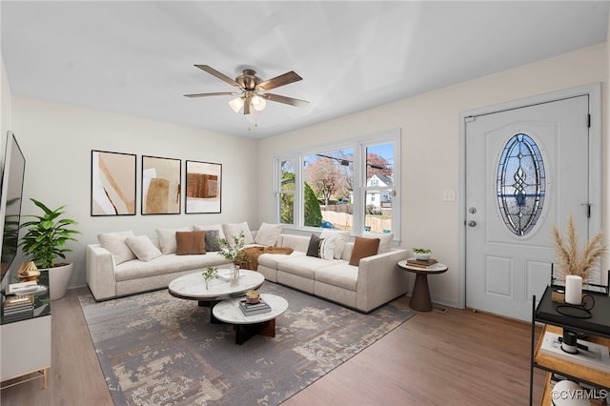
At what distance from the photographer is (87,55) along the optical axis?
8.68 ft

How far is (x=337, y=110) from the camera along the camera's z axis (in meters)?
4.20

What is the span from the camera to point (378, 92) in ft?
11.6

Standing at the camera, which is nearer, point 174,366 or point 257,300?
point 174,366

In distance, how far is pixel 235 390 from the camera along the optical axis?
6.00 ft

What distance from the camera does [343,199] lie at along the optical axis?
4.68 m

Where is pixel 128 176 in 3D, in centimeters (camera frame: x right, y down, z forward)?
(-282, -42, 448)

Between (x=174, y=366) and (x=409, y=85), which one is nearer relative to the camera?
(x=174, y=366)

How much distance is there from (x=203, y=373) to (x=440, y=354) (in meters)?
1.86

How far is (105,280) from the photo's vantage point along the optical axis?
341 cm

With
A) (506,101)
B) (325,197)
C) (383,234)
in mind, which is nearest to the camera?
(506,101)

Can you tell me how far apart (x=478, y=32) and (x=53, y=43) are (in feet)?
11.9

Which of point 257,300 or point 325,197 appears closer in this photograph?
point 257,300

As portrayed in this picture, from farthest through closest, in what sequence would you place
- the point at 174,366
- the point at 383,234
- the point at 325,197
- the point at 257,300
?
1. the point at 325,197
2. the point at 383,234
3. the point at 257,300
4. the point at 174,366

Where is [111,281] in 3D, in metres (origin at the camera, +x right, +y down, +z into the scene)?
(-2.38, 0.97, 3.46)

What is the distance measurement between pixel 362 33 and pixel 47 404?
11.0 feet

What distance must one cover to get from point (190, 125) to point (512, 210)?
16.4 feet

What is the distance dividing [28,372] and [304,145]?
4.41 metres

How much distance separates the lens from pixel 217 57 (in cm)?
265

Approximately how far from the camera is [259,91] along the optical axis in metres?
3.09

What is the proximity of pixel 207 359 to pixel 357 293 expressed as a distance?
167cm

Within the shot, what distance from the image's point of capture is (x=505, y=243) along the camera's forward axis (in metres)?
3.01

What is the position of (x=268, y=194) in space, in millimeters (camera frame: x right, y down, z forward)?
(-790, -175, 6039)
